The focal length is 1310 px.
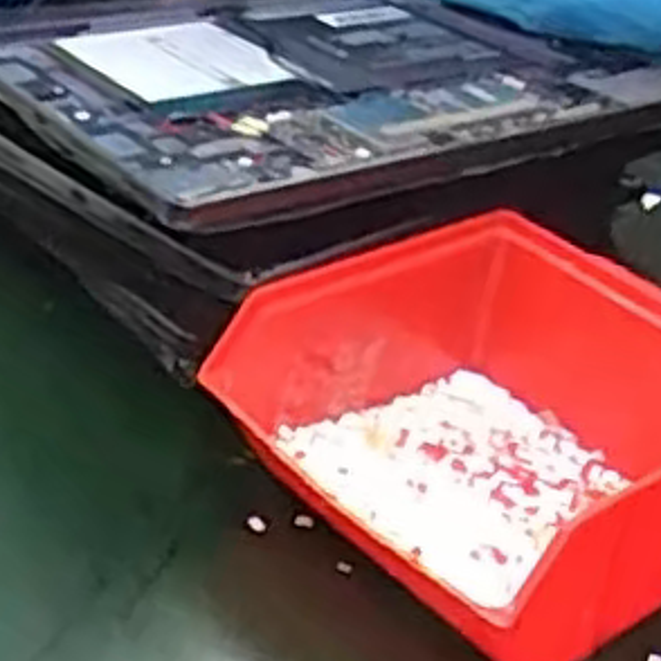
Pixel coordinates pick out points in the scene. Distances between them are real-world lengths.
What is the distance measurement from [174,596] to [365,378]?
126mm

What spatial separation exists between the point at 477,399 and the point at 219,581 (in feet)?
0.420

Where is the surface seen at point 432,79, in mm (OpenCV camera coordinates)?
(39, -96, 500)

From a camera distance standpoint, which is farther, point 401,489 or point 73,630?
point 401,489

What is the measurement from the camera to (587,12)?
546mm

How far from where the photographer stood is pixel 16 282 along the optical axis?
1.625ft

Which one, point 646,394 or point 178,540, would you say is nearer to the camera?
point 178,540

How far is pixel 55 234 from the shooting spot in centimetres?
46.1

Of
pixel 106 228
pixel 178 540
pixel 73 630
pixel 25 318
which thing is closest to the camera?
pixel 73 630

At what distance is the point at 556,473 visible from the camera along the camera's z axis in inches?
17.39

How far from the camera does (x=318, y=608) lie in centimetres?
37.2

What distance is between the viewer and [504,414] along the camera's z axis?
457 millimetres

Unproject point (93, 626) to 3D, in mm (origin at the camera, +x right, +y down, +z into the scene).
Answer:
(-63, 78, 350)

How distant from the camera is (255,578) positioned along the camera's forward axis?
0.380 meters

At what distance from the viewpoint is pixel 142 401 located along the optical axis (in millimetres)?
432

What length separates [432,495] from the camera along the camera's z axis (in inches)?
16.17

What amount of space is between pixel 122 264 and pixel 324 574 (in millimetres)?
126

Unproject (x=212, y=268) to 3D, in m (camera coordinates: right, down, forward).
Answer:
(-0.037, -0.019, 0.407)

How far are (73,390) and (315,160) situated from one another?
117mm

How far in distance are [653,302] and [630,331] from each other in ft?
0.241

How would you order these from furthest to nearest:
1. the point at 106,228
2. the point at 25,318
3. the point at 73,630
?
the point at 25,318, the point at 106,228, the point at 73,630

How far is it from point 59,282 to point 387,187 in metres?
0.132
